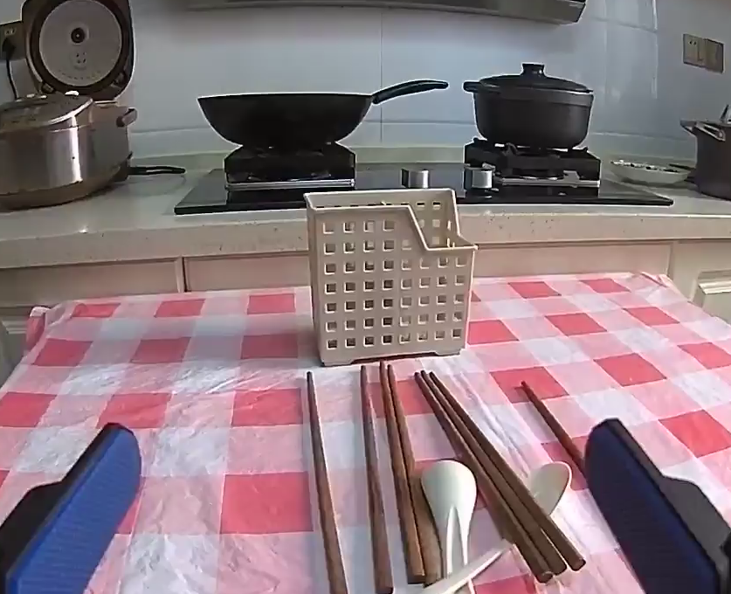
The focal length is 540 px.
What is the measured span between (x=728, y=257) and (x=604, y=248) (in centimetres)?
30.8

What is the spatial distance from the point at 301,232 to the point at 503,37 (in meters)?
0.872

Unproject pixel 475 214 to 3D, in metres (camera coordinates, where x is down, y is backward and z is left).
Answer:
(-0.107, -0.688, -0.143)

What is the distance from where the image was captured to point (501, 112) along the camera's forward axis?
0.909 meters

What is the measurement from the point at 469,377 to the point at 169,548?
0.299 m

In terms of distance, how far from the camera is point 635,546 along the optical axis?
87 millimetres

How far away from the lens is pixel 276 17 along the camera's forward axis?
1.092 meters

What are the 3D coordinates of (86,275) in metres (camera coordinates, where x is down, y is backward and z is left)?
(-0.026, -0.647, 0.368)

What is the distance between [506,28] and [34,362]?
1.220 m

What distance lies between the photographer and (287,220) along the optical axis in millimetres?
652

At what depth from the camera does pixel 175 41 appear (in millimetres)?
1076

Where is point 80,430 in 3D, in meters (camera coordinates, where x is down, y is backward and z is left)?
(0.109, -0.383, 0.229)

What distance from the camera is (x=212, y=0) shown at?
0.982 metres

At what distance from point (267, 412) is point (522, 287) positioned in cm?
41.6

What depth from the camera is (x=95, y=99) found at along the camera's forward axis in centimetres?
102.0

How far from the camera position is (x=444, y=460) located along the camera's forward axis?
1.203 feet

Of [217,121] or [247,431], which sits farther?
[217,121]

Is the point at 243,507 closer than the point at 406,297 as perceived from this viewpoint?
Yes

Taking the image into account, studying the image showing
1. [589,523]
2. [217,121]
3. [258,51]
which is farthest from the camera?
[258,51]

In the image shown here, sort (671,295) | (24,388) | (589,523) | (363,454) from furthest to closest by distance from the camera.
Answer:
1. (671,295)
2. (24,388)
3. (363,454)
4. (589,523)

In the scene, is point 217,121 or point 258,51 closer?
point 217,121

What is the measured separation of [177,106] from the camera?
1129mm

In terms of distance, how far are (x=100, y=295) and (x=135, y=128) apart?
636mm
